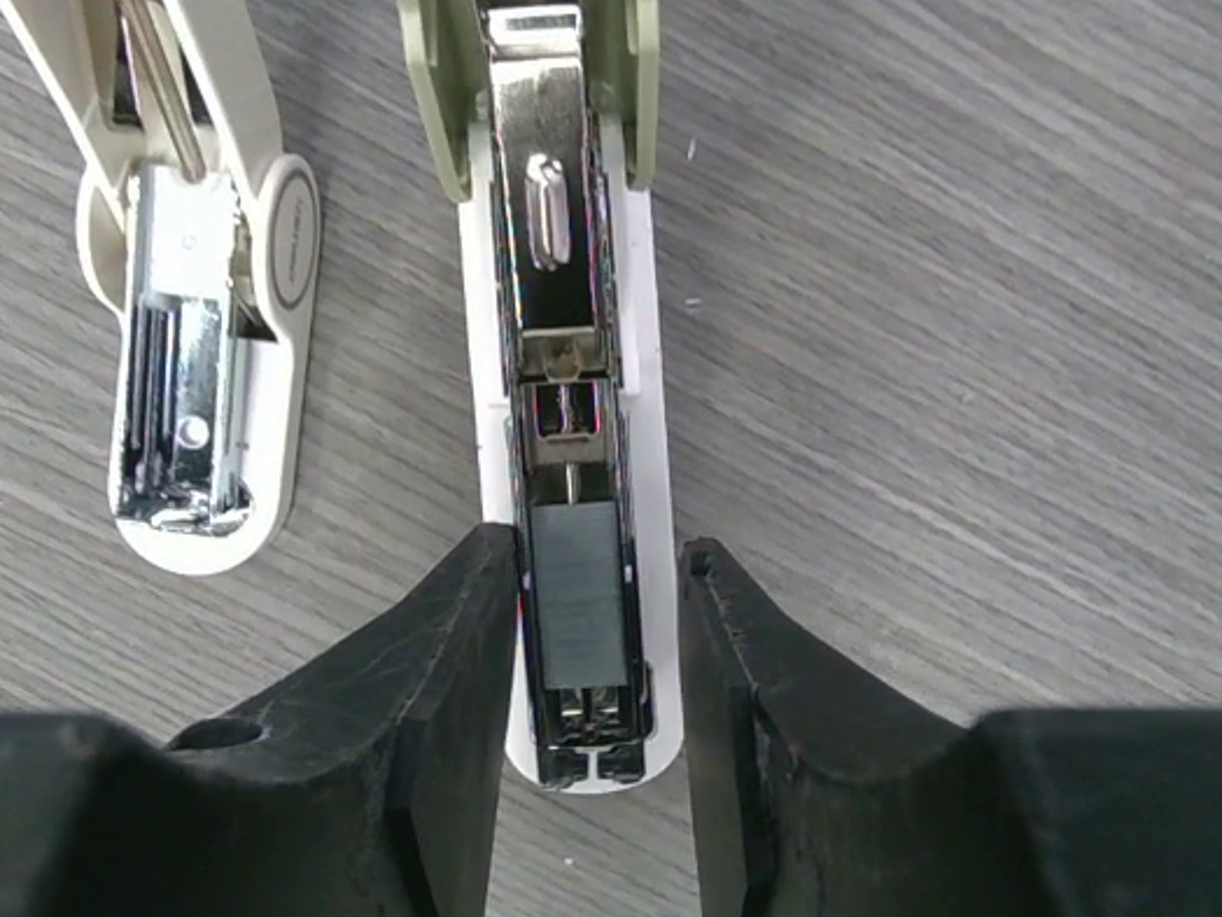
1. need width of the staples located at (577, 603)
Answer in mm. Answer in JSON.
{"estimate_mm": 12}
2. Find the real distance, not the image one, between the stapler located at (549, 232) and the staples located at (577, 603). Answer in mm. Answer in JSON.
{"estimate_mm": 51}
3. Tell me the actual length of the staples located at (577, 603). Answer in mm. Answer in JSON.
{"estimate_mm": 26}
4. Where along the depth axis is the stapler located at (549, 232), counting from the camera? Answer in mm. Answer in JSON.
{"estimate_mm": 134}
